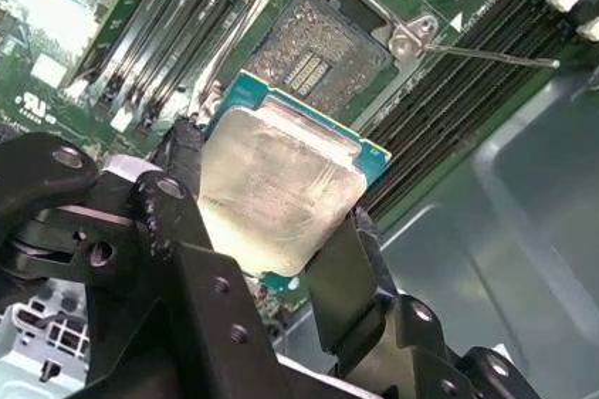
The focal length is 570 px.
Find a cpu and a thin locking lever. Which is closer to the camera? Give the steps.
Cpu: pixel (277, 182), depth ≈ 14.2 cm
Thin locking lever: pixel (528, 61), depth ≈ 24.3 cm
Compare the depths: 14.2 < 24.3
Answer: cpu
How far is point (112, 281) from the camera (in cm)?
10.8
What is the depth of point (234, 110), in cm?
13.2
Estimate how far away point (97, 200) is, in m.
0.11
